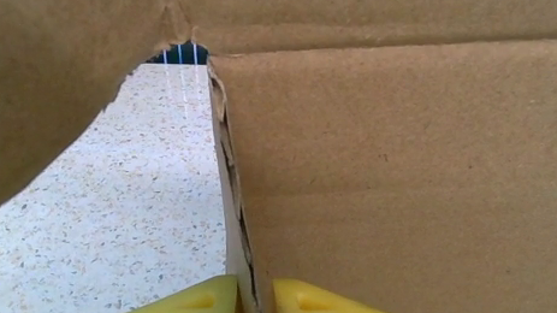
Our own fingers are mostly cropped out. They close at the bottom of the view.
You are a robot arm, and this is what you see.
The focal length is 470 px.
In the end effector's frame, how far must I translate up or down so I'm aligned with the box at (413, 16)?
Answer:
5.6 centimetres up.
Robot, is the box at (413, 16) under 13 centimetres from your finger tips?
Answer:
Yes.
